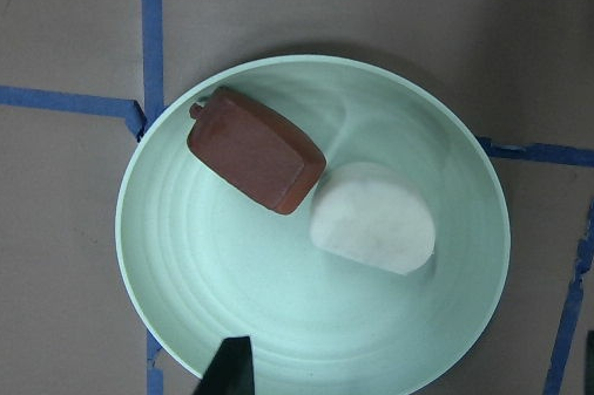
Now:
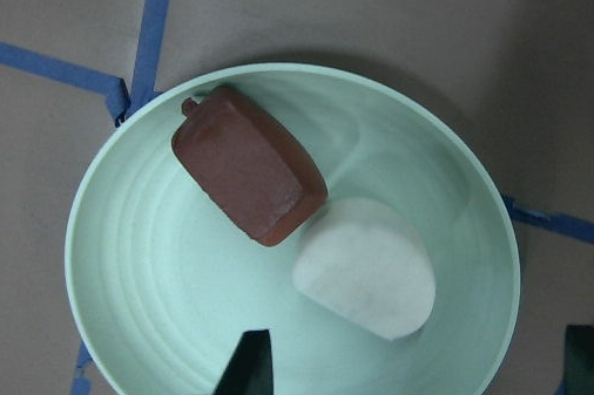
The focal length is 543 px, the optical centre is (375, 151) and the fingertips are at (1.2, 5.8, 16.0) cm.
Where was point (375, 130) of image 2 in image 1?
[358, 102]
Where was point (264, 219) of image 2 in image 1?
[276, 191]
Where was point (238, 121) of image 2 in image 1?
[239, 114]
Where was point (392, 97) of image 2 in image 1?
[364, 69]
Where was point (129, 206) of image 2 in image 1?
[166, 208]
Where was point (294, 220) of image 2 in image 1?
[302, 188]
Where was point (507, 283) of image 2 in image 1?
[496, 211]
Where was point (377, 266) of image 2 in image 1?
[381, 212]
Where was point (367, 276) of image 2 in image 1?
[373, 223]
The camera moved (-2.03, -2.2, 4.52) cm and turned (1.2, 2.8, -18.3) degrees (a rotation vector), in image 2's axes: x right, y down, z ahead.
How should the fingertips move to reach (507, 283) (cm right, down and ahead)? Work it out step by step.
In image 1: (496, 211)
Lens distortion: small
With the camera's turn undone = (496, 211) rotated by (-1.2, -2.8, 18.3) degrees = (443, 252)
Parallax in x = 443 − 507 = -64 px
Pixels from centre = 443 − 375 = 68 px
Depth = (focal length × move right − pixels from centre × move ahead) / parallax = (543 × (-2.03) − 68 × 4.52) / (-64) = (-1102.29 − 307.36) / (-64) = -1409.65 / (-64) = 22.0 cm
Right of the camera = (x − centre x) × depth / focal length = (507 − 375) × 22.0 / 543 = 5.3 cm
Down from the camera = (y − centre y) × depth / focal length = (283 − 151) × 22.0 / 543 = 5.3 cm
From the fingertips = (right, down, depth) − fingertips = (5.3, 5.3, 22.0) − (1.2, 5.8, 16.0) = (4.1, -0.5, 6.0) cm
Between the fingers? no
